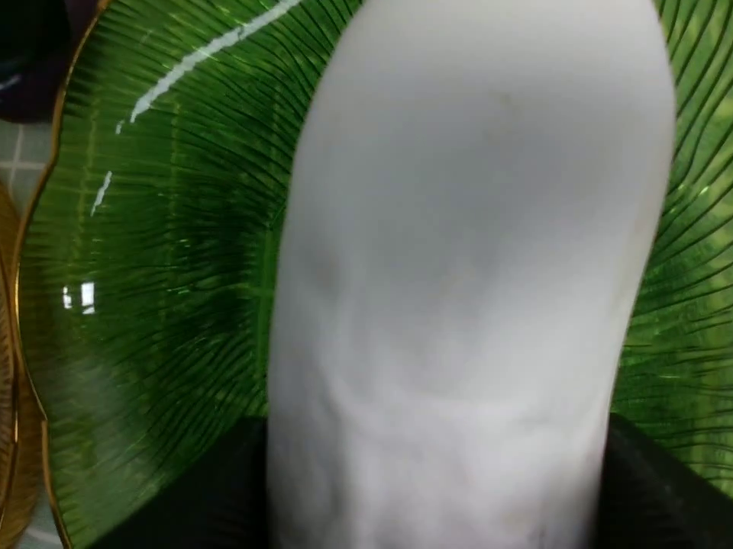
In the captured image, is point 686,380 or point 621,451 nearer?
point 621,451

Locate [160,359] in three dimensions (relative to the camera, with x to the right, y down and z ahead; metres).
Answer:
(-0.072, 0.030, 0.247)

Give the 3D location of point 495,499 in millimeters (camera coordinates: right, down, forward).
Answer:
(15, 27, 81)

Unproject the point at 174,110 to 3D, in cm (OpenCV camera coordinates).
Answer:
(-6.3, -5.4, 23.4)

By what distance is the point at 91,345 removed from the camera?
24.6 centimetres

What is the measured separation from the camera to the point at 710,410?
0.522ft

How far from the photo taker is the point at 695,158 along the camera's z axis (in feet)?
0.511

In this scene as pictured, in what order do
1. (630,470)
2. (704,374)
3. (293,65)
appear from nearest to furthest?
(630,470)
(704,374)
(293,65)

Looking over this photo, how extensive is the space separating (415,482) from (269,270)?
0.166 metres

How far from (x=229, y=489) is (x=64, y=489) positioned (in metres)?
0.167

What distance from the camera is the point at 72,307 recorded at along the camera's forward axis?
0.807 ft

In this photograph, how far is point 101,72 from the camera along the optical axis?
0.227 meters

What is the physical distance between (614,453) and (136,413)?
7.37 inches

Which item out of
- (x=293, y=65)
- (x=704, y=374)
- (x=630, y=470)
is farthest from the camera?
(x=293, y=65)

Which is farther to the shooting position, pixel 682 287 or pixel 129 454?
pixel 129 454

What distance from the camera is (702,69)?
0.147 metres

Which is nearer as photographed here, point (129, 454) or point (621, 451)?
point (621, 451)

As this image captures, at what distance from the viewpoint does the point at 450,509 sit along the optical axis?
8.2 cm

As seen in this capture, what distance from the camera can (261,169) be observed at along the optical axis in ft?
0.782

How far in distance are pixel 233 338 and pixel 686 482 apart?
18.2 centimetres

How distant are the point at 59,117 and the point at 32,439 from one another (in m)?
0.115

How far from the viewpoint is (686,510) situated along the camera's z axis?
0.262 ft

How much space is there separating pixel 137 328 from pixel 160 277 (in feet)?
0.064
